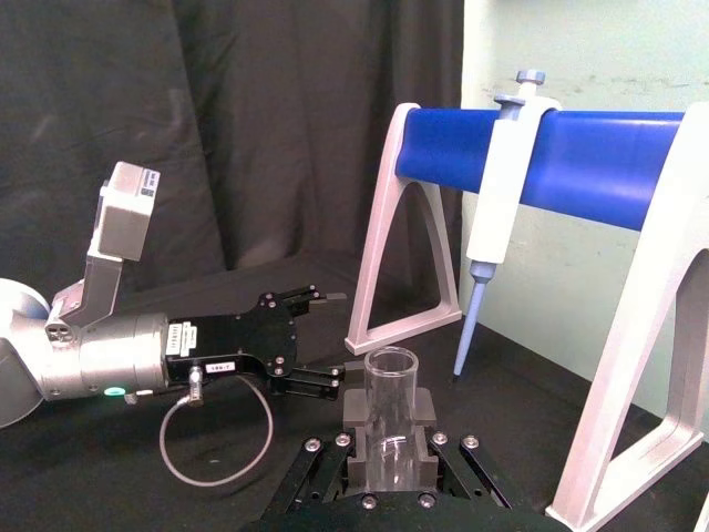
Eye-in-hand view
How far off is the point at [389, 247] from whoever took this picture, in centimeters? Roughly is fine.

97

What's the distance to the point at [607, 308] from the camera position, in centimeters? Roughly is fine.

74

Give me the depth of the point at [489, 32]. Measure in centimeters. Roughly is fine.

79

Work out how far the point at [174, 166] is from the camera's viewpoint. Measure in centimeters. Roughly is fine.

68

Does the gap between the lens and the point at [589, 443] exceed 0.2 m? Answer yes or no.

yes

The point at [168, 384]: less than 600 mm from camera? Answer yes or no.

yes

